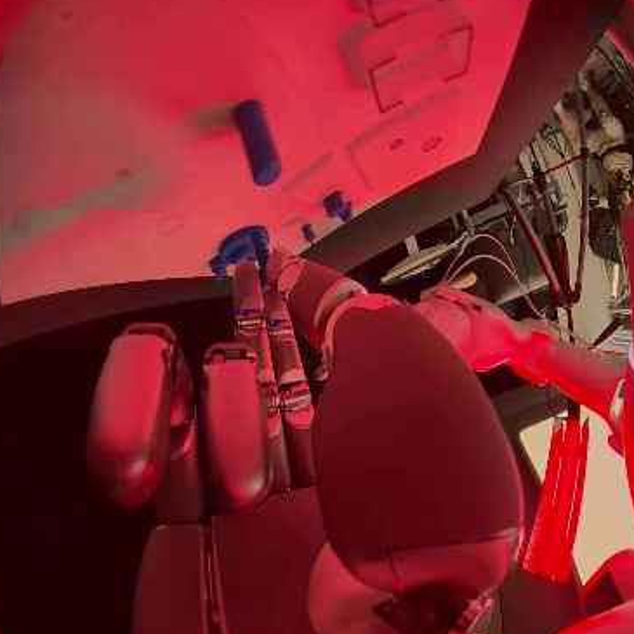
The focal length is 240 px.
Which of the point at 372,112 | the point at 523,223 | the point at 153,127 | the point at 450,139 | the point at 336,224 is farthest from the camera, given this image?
the point at 523,223

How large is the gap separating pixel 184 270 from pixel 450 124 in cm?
33.0

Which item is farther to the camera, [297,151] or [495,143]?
[495,143]

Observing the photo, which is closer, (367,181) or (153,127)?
(153,127)

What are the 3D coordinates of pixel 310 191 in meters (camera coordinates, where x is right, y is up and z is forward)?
(-0.008, 0.107, 0.238)

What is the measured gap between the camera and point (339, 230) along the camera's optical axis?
394 mm

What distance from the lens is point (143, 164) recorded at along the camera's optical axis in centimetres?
11.3

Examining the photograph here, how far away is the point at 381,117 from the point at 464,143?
16.6 centimetres

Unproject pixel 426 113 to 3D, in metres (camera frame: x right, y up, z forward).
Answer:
(0.094, 0.149, 0.168)

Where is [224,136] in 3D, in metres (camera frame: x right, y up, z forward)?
(-0.060, 0.094, 0.130)

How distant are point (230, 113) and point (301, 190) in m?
0.117

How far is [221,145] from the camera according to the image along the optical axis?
136 millimetres

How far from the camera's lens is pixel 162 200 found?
5.89 inches

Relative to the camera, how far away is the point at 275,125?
142 mm

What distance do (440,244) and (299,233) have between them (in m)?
1.528

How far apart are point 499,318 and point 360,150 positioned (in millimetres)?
319

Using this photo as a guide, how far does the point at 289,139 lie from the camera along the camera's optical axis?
0.526 ft

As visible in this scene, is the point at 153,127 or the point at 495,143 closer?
the point at 153,127

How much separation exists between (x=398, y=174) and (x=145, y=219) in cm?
27.8

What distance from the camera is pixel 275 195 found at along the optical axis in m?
0.221

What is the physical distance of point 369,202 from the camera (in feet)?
1.058

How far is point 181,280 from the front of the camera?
0.966ft

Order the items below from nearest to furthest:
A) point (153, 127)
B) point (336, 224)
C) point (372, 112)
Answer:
1. point (153, 127)
2. point (372, 112)
3. point (336, 224)
